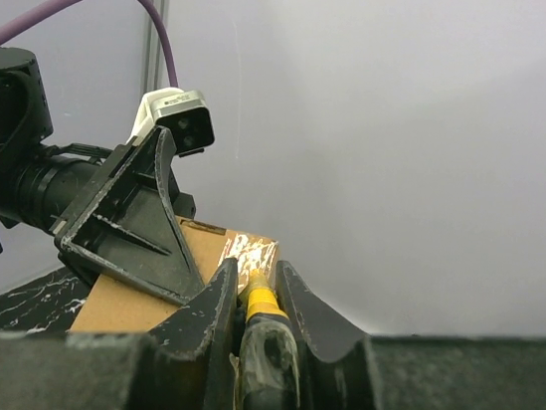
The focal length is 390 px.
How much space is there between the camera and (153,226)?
228mm

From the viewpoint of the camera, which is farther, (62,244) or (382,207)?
(382,207)

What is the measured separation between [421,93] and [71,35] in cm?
58.3

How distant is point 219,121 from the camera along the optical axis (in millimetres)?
801

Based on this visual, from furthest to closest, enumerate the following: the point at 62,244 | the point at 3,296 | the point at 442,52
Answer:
the point at 3,296
the point at 442,52
the point at 62,244

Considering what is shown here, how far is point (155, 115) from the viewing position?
28.4 centimetres

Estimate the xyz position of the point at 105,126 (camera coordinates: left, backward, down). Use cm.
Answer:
(34.2, -78.8, -15.9)

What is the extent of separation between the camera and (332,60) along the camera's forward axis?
656 mm

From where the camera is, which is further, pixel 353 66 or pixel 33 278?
pixel 33 278

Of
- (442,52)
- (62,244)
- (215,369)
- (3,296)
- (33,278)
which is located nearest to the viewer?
(215,369)

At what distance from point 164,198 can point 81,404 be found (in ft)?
0.69

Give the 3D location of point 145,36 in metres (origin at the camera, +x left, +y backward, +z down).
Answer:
(0.258, -0.787, -0.341)

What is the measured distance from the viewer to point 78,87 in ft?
2.30

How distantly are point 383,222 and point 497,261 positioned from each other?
0.617 feet

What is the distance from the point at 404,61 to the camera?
23.86 inches

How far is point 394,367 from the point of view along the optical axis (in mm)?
32

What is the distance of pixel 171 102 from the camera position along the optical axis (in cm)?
29.2

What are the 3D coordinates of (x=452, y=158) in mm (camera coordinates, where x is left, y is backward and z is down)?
(-278, -614, -72)

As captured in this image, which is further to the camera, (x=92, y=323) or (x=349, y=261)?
(x=349, y=261)

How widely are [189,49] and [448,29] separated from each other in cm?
47.3

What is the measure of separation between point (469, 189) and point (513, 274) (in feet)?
0.50

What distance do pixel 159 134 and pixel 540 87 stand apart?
530 mm

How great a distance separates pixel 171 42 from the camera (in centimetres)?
79.5
